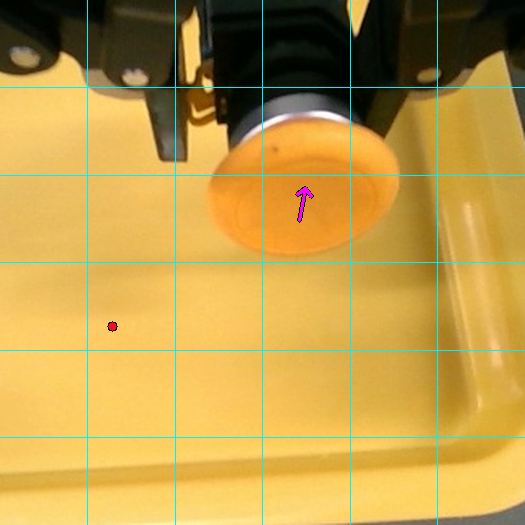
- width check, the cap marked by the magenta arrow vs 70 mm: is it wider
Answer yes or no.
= No.
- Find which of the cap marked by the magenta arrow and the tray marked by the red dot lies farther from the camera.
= tray
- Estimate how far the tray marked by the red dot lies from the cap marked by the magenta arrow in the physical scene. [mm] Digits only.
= 121
